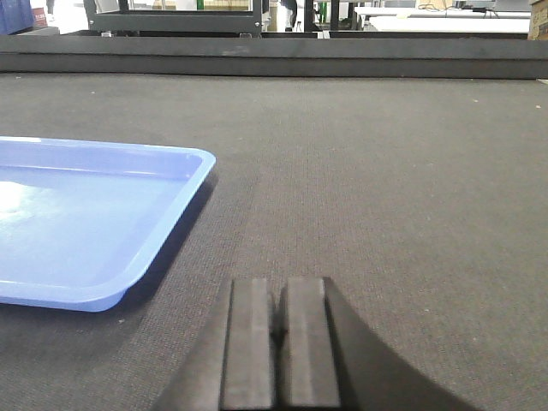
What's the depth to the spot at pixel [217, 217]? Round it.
41 cm
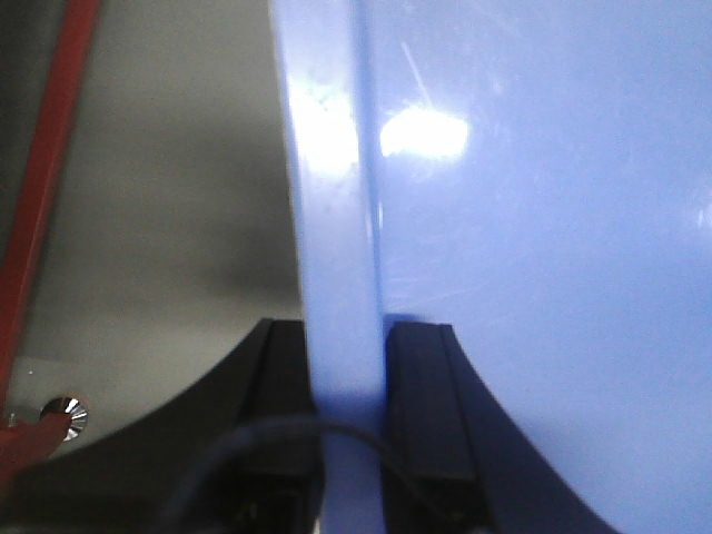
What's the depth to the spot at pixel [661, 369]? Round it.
16 cm
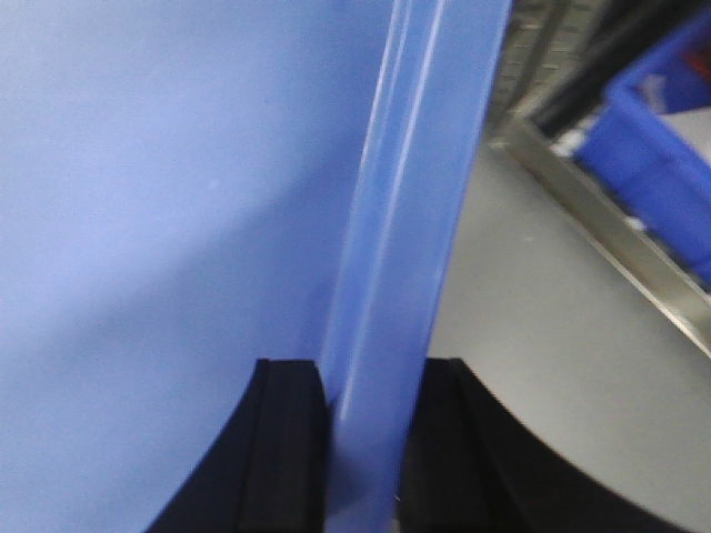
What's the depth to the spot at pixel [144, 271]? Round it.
21 cm
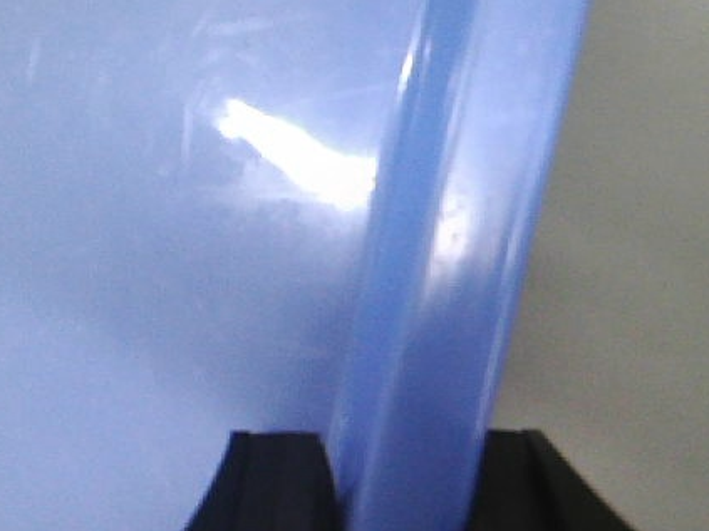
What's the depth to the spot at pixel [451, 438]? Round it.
10 cm
